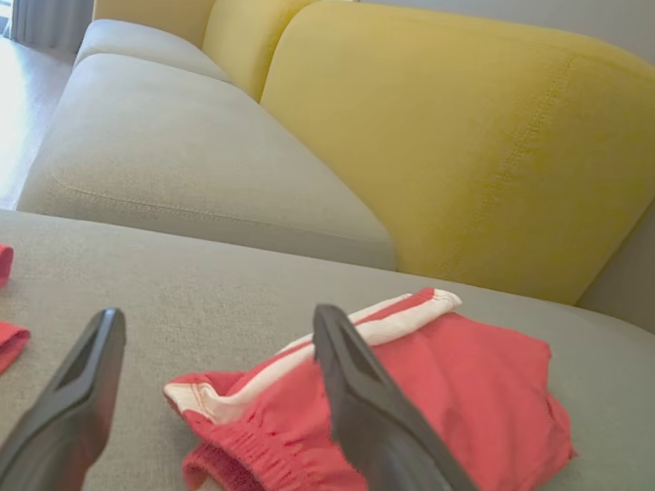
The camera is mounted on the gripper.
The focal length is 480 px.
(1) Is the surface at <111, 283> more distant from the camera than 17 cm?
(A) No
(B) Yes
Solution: B
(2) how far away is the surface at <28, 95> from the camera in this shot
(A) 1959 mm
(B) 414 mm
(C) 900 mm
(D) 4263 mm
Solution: A
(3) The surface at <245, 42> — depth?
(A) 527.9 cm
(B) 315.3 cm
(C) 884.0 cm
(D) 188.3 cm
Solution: D
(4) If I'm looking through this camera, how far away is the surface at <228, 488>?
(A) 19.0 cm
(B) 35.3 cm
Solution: A
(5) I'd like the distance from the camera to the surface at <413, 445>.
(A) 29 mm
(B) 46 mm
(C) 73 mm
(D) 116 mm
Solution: C
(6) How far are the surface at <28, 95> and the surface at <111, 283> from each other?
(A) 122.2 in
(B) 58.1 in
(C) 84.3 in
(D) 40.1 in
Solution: C
